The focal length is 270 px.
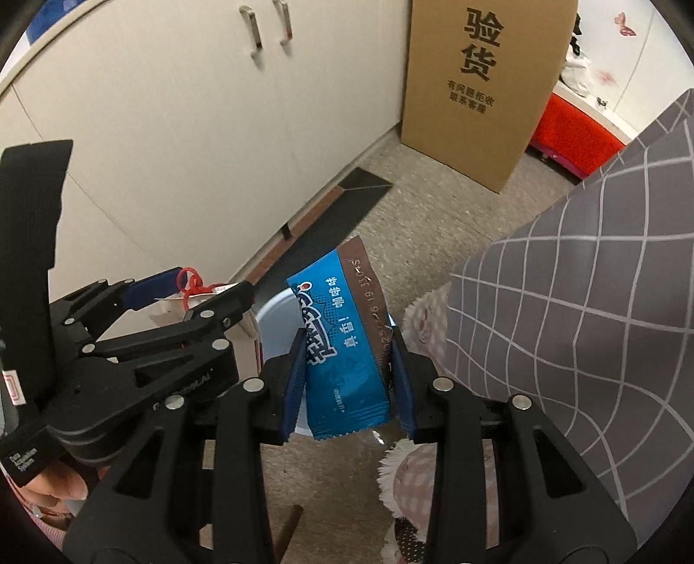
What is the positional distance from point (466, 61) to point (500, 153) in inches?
12.66

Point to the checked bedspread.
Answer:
(585,303)

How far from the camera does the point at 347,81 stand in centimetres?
55.8

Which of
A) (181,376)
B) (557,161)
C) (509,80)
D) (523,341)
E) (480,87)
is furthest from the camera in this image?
(557,161)

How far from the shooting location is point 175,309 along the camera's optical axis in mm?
157

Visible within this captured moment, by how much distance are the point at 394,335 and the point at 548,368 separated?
0.109 meters

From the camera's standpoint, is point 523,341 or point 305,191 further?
point 305,191

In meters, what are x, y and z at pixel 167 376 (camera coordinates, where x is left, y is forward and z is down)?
(0.060, 0.069, 0.036)

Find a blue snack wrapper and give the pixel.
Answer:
(342, 347)

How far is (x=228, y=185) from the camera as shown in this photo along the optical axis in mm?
477

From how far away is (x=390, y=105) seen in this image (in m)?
0.790

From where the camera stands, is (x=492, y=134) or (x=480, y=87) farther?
(x=492, y=134)

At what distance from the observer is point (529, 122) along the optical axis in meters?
0.566

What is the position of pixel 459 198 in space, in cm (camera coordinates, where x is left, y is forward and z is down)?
(-37.2, 83.0, -22.9)

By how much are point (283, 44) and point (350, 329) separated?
509mm

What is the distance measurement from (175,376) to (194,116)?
418 millimetres

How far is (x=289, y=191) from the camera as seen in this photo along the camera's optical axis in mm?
656

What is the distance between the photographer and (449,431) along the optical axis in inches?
2.21

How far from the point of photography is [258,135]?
463mm
